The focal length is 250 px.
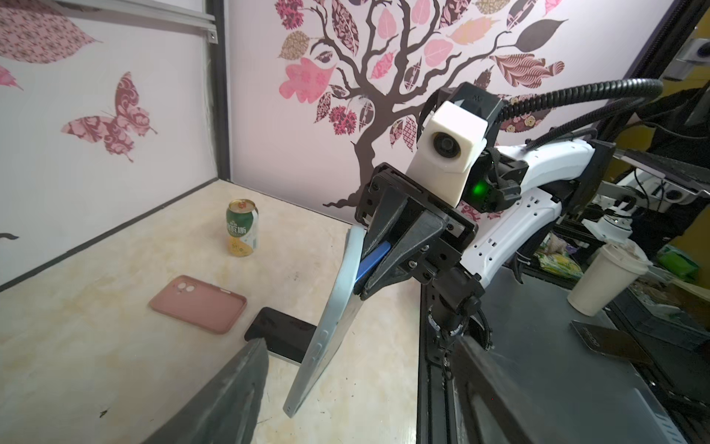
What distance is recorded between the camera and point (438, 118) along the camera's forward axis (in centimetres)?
15.0

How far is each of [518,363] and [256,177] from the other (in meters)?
0.90

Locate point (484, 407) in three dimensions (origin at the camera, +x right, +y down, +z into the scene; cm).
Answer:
(3.9, 5.6, 7.6)

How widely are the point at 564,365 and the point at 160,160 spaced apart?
43.52 inches

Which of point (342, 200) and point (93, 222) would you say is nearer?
point (93, 222)

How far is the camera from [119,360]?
36.8 centimetres

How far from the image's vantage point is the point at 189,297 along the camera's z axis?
47.1 centimetres

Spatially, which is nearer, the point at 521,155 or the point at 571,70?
the point at 521,155

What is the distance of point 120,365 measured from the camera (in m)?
0.36

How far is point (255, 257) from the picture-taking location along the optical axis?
595 millimetres

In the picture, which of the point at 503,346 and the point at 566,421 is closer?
the point at 566,421

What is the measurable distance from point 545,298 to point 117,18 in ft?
4.02

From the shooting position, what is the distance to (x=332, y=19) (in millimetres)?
661

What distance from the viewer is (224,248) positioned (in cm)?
59.6

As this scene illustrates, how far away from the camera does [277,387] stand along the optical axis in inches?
15.15

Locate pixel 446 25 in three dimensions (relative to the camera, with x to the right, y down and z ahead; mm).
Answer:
(218, -428, 608)

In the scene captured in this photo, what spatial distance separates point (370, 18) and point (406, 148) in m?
0.33
